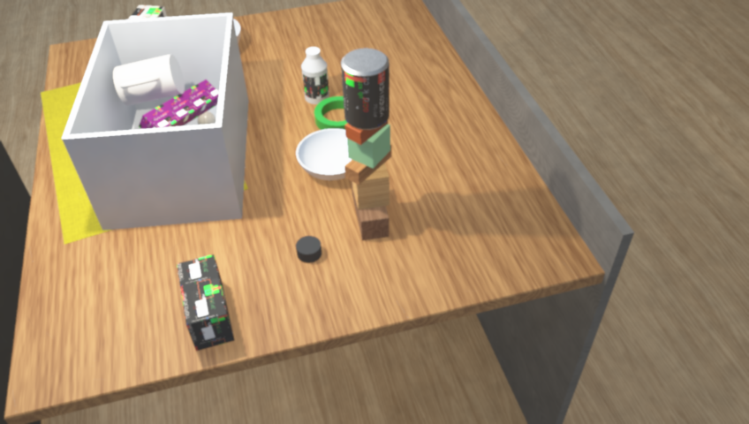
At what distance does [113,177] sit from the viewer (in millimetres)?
1176

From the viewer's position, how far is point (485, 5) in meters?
3.24

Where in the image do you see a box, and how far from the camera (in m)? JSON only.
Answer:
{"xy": [204, 303], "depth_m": 1.049}

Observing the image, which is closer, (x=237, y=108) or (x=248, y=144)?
(x=237, y=108)

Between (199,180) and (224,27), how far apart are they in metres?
0.38

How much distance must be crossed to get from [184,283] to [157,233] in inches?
8.58

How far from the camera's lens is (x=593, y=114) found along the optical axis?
2623 millimetres

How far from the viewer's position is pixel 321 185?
1340 millimetres

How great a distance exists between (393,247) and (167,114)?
52.8cm

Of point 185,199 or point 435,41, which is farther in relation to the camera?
point 435,41

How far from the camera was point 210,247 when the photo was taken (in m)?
1.23

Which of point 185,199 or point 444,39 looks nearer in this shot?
point 185,199

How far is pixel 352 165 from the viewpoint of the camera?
1.15 m

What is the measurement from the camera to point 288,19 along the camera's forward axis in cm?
179.8

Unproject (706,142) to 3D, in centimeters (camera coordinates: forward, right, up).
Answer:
(249.1, 122.8, 25.7)

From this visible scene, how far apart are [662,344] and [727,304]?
0.27 meters

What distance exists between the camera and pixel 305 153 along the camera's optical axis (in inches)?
54.06

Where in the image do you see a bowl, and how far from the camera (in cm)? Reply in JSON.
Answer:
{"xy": [324, 154], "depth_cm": 139.7}

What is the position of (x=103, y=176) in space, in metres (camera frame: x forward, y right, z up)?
(1.171, -0.471, 0.062)
